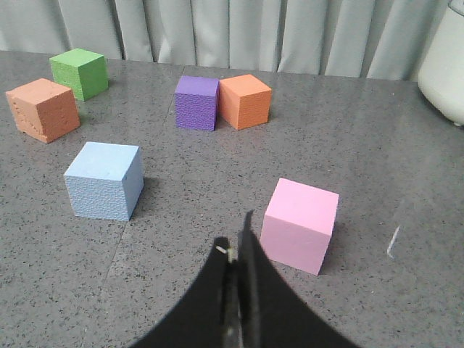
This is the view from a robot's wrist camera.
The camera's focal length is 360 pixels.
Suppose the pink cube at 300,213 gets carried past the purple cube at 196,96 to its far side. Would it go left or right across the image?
Left
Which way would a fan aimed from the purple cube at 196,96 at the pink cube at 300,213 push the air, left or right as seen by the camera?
Right
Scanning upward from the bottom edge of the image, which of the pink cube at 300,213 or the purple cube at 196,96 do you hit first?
The pink cube
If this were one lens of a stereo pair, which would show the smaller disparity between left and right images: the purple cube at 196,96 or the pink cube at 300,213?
The purple cube
